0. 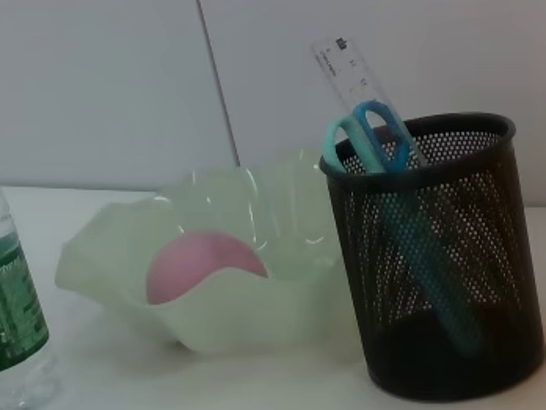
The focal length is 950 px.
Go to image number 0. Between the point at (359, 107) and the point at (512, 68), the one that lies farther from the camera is the point at (512, 68).
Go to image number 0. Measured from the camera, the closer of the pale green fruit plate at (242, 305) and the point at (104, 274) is the pale green fruit plate at (242, 305).
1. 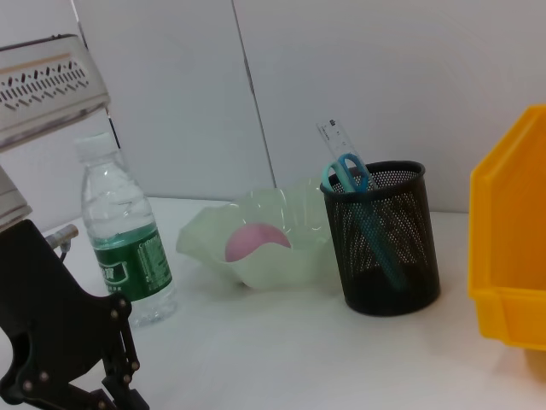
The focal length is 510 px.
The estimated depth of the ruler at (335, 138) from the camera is 17.5in.
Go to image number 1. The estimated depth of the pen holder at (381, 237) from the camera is 15.5in.
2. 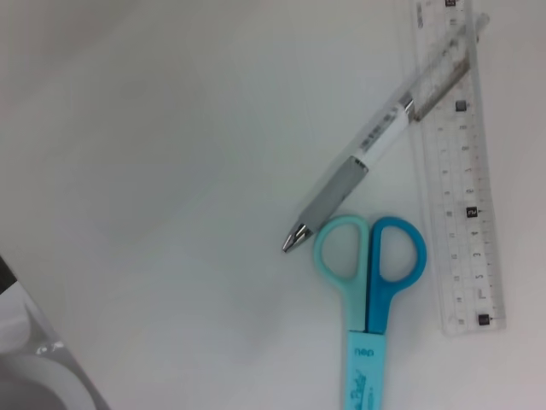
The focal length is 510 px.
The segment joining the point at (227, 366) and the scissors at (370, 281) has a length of 3.1in.
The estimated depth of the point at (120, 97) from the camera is 10.6in.
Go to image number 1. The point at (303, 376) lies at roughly 14.3in from the camera.
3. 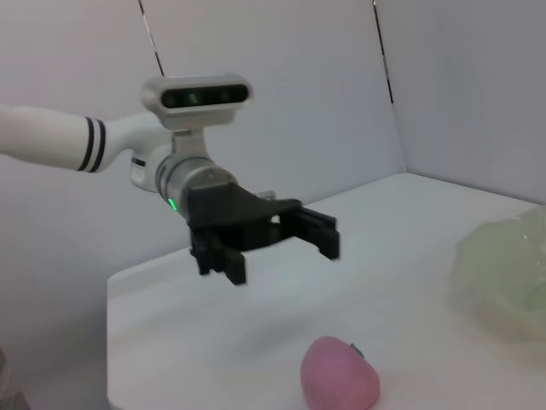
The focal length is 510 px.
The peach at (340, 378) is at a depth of 16.0in.
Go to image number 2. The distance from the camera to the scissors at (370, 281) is 9.7in.
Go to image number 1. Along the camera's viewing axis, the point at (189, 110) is 32.7in out.
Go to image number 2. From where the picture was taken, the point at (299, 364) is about 9.8in away.
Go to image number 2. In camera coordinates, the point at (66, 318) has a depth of 10.1in.
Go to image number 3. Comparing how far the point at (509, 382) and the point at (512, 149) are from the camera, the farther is the point at (512, 149).
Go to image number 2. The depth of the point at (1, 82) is 10.9in.
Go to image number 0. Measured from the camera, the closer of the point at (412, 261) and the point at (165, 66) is the point at (412, 261).
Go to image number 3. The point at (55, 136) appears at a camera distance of 21.3in.
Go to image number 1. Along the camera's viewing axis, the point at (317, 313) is 17.4in out.
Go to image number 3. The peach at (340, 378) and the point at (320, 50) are 26.5in apart.
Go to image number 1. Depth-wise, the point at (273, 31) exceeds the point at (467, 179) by 3.6in.
